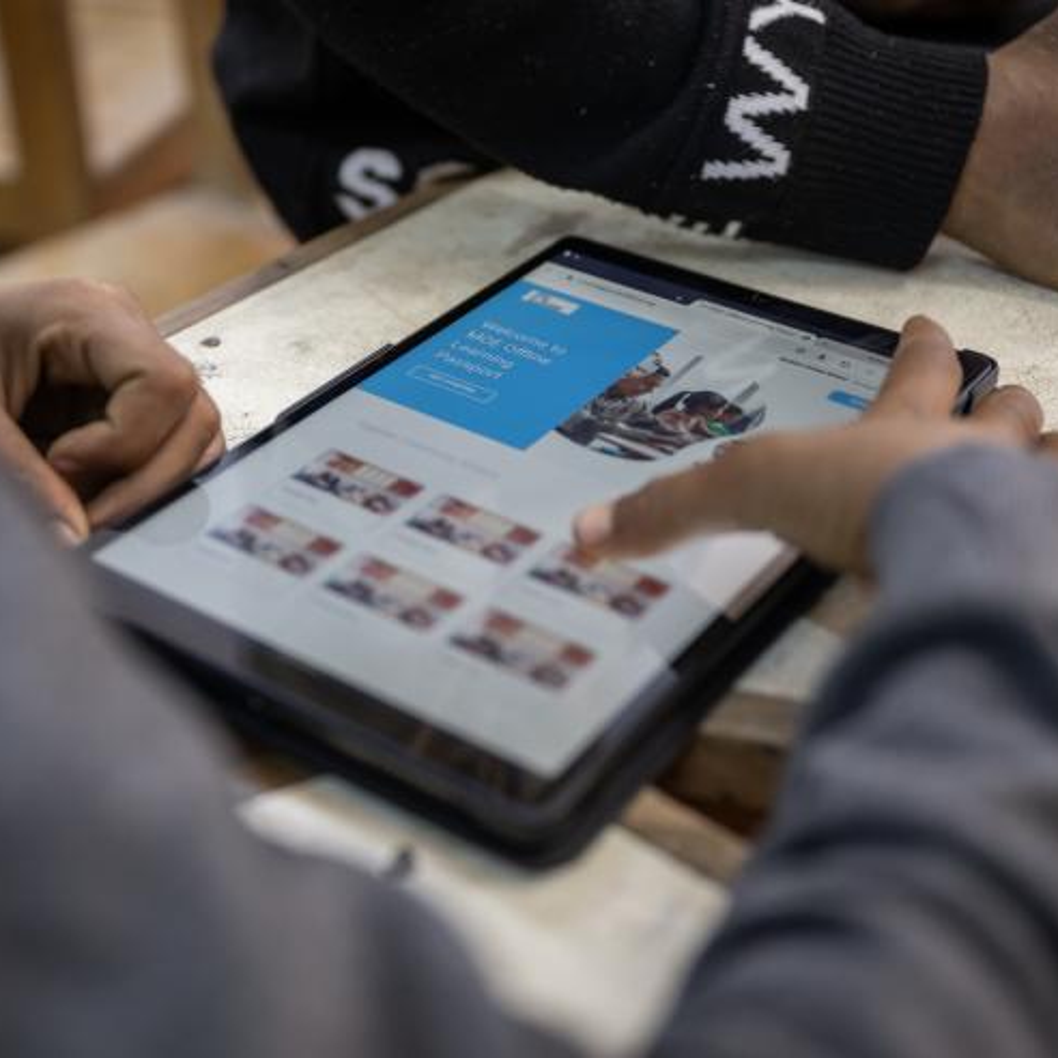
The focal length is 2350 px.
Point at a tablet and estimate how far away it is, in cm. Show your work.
Pixel: (472, 549)
Edges: (213, 691), (981, 355)
Span in pixels = sqrt((981 - 213)^2 + (691 - 355)^2) = 838 px
Physical span ≈ 22.1 cm
Depth = focal length * physical span / span in pixels = 2350 * 22.1 / 838 = 62.0 cm
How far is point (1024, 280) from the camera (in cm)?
79.8
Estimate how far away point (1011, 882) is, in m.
0.491
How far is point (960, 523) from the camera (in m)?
0.536
